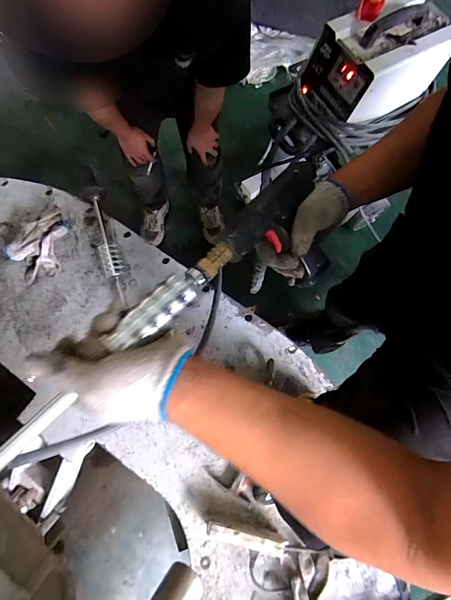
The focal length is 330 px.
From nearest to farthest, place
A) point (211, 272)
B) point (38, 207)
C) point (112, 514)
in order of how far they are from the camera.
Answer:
point (211, 272) → point (38, 207) → point (112, 514)

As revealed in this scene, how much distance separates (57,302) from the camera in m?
0.92

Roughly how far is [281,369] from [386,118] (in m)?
0.78

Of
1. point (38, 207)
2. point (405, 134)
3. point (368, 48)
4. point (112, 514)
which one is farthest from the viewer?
point (112, 514)

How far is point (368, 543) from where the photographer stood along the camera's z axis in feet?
0.85

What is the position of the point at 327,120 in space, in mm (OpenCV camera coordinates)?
(287, -505, 890)

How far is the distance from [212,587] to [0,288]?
91.9 cm

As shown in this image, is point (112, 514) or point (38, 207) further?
point (112, 514)

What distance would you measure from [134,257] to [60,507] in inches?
30.51

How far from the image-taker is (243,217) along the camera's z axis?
392 millimetres

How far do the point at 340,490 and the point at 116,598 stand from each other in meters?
1.41

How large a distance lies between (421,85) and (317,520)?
109.5 centimetres

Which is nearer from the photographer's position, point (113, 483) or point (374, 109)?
point (374, 109)

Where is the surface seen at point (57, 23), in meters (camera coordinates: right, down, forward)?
(-0.300, -0.494, 0.565)

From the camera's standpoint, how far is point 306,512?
27.6 centimetres

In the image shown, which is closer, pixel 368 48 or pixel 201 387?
pixel 201 387

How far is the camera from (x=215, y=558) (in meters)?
0.79

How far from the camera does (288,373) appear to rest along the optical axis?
875mm

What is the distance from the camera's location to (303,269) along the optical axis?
45.0 cm

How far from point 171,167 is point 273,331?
1.15m

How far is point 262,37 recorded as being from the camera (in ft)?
5.37

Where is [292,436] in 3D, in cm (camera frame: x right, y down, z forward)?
(5.7, 11.7, 28.7)

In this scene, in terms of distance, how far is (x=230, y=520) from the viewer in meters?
0.80
